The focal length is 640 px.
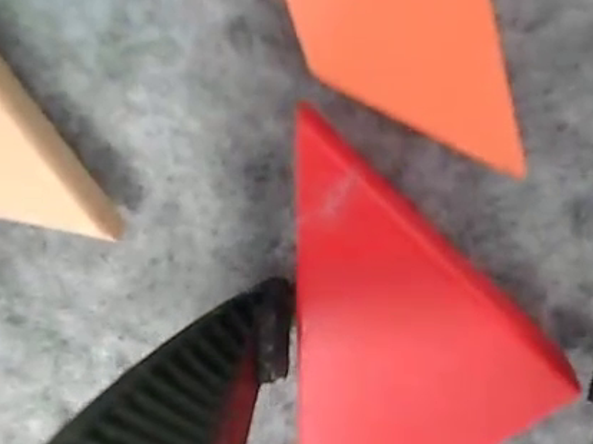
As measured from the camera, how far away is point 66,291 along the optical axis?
0.392ft

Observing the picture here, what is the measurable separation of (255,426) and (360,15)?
84mm

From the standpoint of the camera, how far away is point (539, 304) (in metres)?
0.114

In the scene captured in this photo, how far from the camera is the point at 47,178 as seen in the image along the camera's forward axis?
0.100 meters

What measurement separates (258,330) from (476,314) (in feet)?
0.117

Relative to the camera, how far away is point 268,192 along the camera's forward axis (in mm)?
107

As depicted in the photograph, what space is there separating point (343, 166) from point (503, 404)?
4.7 centimetres

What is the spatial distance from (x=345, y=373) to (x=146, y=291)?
0.039 metres

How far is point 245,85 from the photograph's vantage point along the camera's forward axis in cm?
9.8

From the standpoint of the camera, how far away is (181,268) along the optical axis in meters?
0.115

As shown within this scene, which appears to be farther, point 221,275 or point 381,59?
point 221,275

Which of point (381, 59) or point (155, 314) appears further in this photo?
point (155, 314)

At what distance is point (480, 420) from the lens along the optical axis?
10.7cm

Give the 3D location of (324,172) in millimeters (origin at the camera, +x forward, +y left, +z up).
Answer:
(95, -4, 7)

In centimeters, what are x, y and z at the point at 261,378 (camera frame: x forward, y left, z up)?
(11.4, 0.6, -2.7)

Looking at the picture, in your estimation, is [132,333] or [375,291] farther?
[132,333]

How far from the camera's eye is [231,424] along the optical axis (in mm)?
98

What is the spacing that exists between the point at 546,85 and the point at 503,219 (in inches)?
0.92

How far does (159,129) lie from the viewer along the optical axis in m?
0.103

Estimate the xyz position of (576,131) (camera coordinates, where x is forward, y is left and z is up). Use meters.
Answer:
(0.098, -0.043, 0.014)
